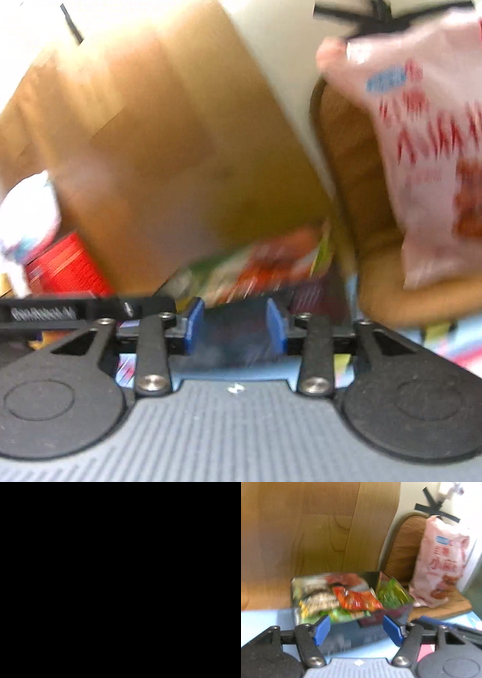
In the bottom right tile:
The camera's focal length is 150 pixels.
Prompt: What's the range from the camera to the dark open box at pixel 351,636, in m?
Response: That's 0.207 meters.

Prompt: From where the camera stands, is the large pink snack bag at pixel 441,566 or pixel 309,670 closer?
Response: Pixel 309,670 is closest.

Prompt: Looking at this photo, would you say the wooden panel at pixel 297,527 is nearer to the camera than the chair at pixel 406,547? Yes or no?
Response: Yes

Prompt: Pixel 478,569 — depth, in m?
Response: 0.441 meters or so.

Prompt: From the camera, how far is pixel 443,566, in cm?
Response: Close to 30.5 centimeters.

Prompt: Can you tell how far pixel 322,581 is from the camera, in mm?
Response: 268 millimeters.

